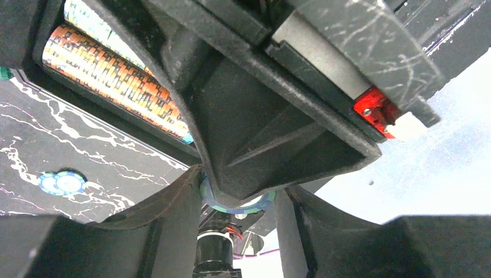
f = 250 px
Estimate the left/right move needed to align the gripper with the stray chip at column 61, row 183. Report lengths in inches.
Maybe 9.4 inches to the left.

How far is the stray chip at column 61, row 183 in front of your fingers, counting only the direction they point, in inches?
Approximately 3.4 inches.

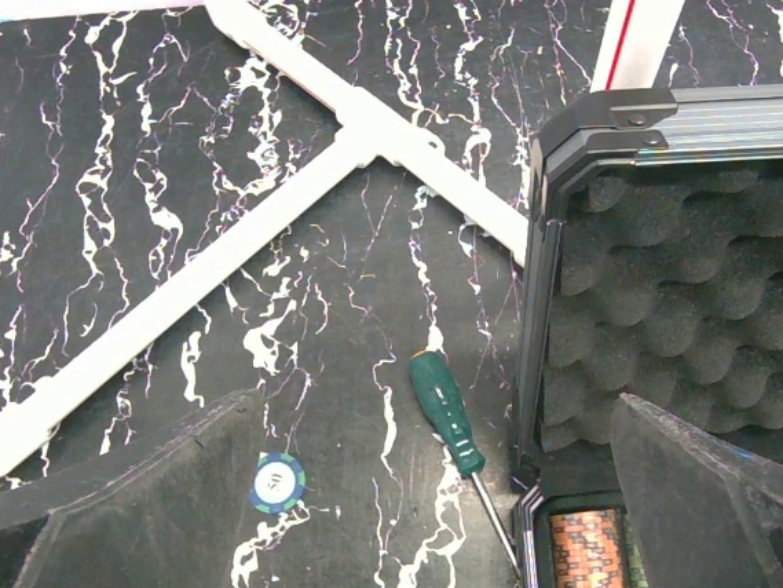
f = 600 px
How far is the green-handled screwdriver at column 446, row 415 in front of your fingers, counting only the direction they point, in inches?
Approximately 5.1 inches.

